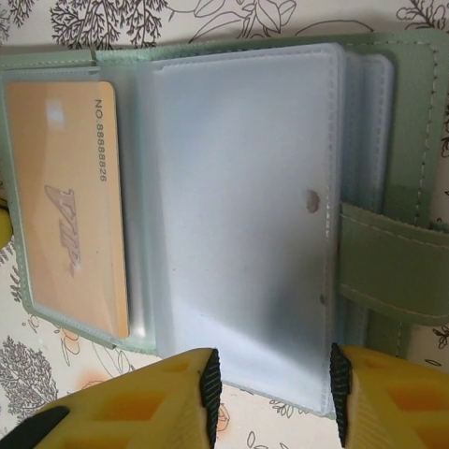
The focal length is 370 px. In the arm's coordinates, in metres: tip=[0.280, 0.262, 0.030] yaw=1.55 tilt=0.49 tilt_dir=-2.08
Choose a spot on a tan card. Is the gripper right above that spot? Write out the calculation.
Tan card: at (64, 122)
Going straight down, the gripper lands at: (289, 346)
Gap right in the image ≈ -0.079 m
Gap up in the image ≈ 0.064 m
Image right, in the arm's axes = (cos(yaw), sin(yaw)) = (cos(1.55), sin(1.55)) = (0.021, 1.000)
Image up, in the arm's axes = (-sin(yaw), cos(yaw)) = (-1.000, 0.021)
Move = gap right × image right + gap up × image up = -0.079 × (0.021, 1.000) + 0.064 × (-1.000, 0.021) = (-0.066, -0.078) m
Goal = tip + move = (0.280, 0.262) + (-0.066, -0.078) = (0.214, 0.184) m
Length of the move = √((-0.066)² + (-0.078)²) = 0.102 m
Lined up (within 0.02 m)? 0.102 ≥ 0.02, so no
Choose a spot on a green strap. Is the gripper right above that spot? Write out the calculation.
Green strap: at (398, 267)
Going straight down, the gripper lands at: (289, 346)
Gap right in the image ≈ 0.027 m
Gap up in the image ≈ 0.027 m
Image right, in the arm's axes = (cos(yaw), sin(yaw)) = (cos(1.55), sin(1.55)) = (0.021, 1.000)
Image up, in the arm's axes = (-sin(yaw), cos(yaw)) = (-1.000, 0.021)
Move = gap right × image right + gap up × image up = 0.027 × (0.021, 1.000) + 0.027 × (-1.000, 0.021) = (-0.026, 0.028) m
Goal = tip + move = (0.280, 0.262) + (-0.026, 0.028) = (0.254, 0.290) m
Length of the move = √((-0.026)² + 0.028²) = 0.038 m
Lined up (within 0.02 m)? 0.038 ≥ 0.02, so no
